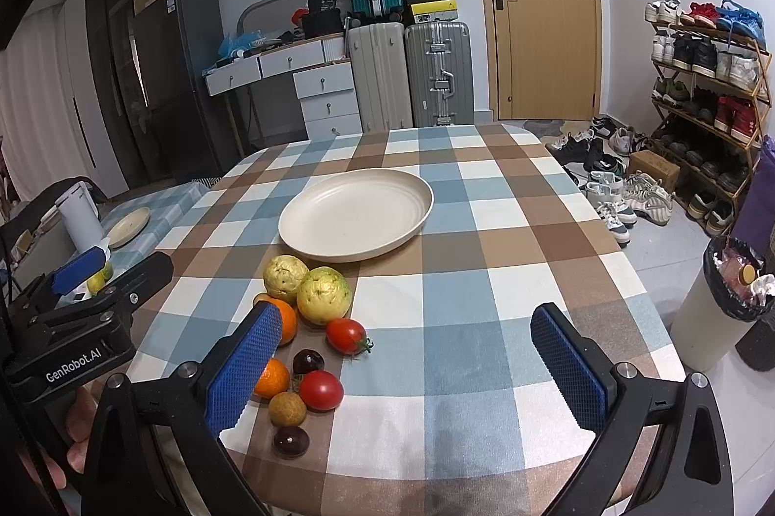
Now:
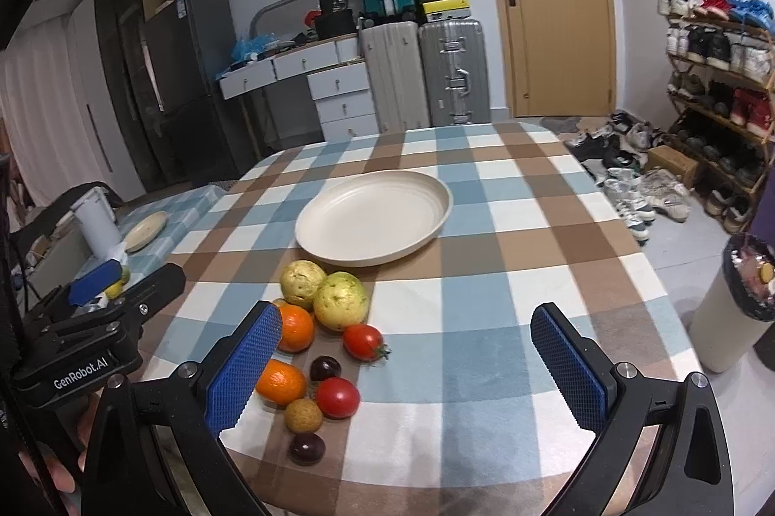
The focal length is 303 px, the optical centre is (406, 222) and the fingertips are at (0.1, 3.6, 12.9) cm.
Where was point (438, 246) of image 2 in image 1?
[420, 243]
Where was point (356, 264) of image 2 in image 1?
[339, 260]
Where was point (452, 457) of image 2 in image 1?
[436, 449]
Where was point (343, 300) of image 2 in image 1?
[326, 294]
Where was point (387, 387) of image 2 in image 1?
[370, 381]
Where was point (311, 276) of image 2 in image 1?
[294, 271]
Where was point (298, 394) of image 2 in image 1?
[281, 387]
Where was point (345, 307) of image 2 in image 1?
[328, 301]
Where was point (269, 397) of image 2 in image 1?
[255, 391]
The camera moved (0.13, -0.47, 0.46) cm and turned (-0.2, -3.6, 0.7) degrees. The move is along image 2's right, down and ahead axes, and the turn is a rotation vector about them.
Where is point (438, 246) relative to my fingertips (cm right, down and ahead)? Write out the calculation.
Match in image 1: (420, 243)
Lens distortion: small
With the camera's turn undone = (420, 243) rotated by (0.2, 3.6, -0.7) degrees = (439, 242)
Disparity in y = 242 - 246 = -4 px, too small to triangulate
Depth by eye ~ 33.2 cm
Right of the camera = (x - centre x) * depth / focal length = (438 - 406) * 33.2 / 303 = 3.5 cm
Down from the camera = (y - centre y) * depth / focal length = (246 - 222) * 33.2 / 303 = 2.6 cm
Offset = (right, down, depth) - fingertips = (3.5, 2.6, 33.2) - (0.1, 3.6, 12.9) = (3.4, -1.0, 20.3) cm
Would closing now pinch that exact spot? no
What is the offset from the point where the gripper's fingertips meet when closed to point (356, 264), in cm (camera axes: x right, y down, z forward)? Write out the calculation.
Match in image 1: (339, 260)
Lens distortion: small
With the camera's turn undone = (339, 260) rotated by (0.2, 3.6, -0.7) degrees = (359, 259)
Disparity in y = 259 - 264 = -5 px, too small to triangulate
Depth by eye ~ 29.8 cm
Right of the camera = (x - centre x) * depth / focal length = (356 - 406) * 29.8 / 303 = -4.9 cm
Down from the camera = (y - centre y) * depth / focal length = (264 - 222) * 29.8 / 303 = 4.1 cm
Offset = (right, down, depth) - fingertips = (-4.9, 4.1, 29.8) - (0.1, 3.6, 12.9) = (-5.0, 0.5, 16.9) cm
Would closing now pinch that exact spot? no
